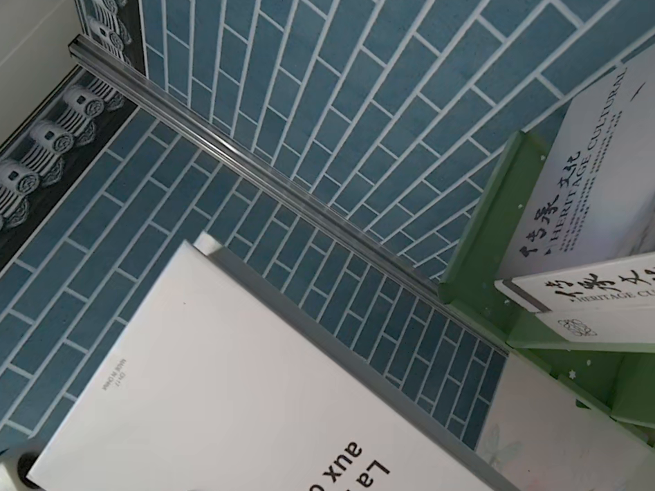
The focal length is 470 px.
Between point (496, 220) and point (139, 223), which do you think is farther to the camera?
point (139, 223)

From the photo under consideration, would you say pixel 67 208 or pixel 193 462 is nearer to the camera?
pixel 193 462

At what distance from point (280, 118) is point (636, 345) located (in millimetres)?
606

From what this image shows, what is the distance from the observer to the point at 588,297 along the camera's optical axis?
0.927ft

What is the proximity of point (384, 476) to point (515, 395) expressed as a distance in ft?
2.236

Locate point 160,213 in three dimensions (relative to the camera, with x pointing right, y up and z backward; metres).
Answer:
(-0.279, 0.044, -0.855)

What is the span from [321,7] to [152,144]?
0.447 metres

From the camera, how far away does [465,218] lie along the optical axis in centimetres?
73.1

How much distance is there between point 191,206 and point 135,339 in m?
0.655

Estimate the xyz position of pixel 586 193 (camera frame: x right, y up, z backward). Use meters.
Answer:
(0.171, 0.031, -0.294)

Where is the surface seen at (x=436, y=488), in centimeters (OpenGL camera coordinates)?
(5.9, -12.2, -23.4)

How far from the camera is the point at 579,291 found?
282 mm

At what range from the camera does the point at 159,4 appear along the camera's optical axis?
0.704m

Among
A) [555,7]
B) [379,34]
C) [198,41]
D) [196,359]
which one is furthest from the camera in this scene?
[198,41]

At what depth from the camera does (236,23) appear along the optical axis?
654mm

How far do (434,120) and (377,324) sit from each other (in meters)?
0.428

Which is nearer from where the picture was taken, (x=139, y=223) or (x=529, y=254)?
(x=529, y=254)

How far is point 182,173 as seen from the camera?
88.7cm

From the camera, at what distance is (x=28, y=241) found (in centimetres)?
78.6

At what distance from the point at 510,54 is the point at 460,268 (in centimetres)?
21.5

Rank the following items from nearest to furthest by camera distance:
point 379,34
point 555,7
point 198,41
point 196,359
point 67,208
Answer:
point 196,359, point 555,7, point 379,34, point 198,41, point 67,208

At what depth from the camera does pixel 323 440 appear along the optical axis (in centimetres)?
23.8

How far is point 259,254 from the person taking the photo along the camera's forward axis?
0.885 metres
